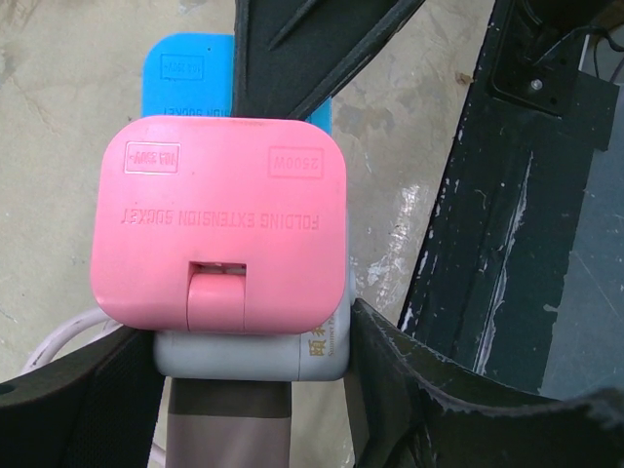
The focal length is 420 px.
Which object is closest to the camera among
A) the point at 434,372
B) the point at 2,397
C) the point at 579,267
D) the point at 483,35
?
the point at 2,397

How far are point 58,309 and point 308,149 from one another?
0.256 metres

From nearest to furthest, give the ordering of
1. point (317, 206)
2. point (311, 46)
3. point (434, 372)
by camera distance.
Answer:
point (434, 372) < point (317, 206) < point (311, 46)

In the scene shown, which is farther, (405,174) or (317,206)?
(405,174)

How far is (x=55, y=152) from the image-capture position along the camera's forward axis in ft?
0.983

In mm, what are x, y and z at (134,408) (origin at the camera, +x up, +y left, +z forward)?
(-45, 46, 103)

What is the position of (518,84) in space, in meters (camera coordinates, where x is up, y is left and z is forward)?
(0.126, -0.173, 0.364)

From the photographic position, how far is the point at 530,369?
1.042 ft

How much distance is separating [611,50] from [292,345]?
427 millimetres

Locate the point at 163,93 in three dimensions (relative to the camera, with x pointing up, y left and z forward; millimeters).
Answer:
(48, 51, 140)

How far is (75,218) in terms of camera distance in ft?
0.960

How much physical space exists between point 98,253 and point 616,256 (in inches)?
15.23

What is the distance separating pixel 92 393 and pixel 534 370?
0.323 meters

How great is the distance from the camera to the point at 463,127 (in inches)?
13.98

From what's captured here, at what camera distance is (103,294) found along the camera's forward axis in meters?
0.099

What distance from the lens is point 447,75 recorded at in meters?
0.366

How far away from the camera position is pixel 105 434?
0.284 feet

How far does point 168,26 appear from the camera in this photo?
0.335 meters

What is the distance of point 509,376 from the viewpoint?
1.029 ft

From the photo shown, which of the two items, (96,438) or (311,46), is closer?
(96,438)

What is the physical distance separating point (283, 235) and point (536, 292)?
293 mm

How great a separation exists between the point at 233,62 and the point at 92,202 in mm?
217

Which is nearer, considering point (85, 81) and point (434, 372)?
point (434, 372)
